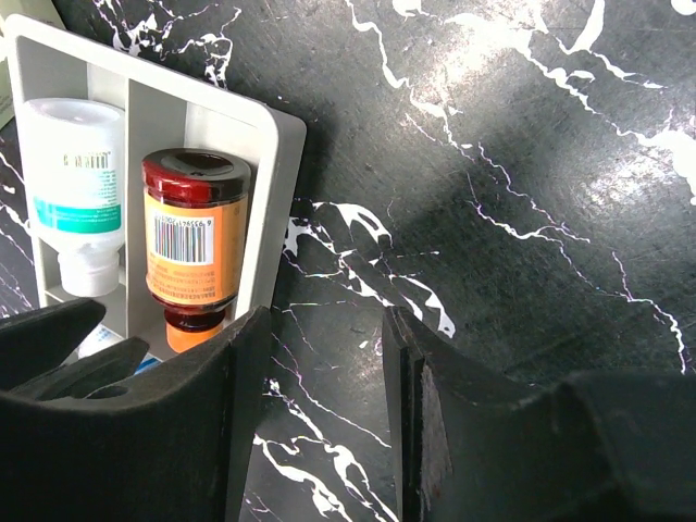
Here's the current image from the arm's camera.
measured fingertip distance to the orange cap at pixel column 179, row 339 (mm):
102
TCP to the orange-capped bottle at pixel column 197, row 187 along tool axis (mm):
48
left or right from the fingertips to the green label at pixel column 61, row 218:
left
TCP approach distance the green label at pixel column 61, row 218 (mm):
66
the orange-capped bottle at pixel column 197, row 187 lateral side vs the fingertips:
left
